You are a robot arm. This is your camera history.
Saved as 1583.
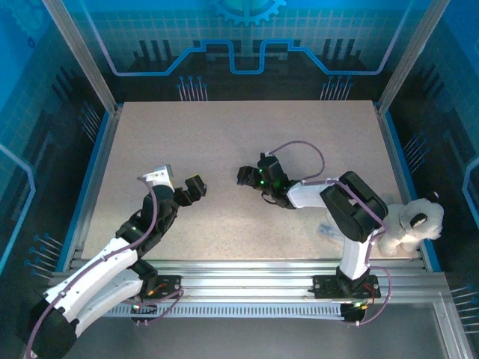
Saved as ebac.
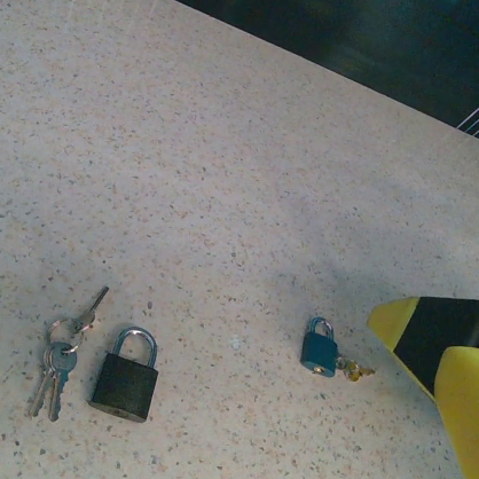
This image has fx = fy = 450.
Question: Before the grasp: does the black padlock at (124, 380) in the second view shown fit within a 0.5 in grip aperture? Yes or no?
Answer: no

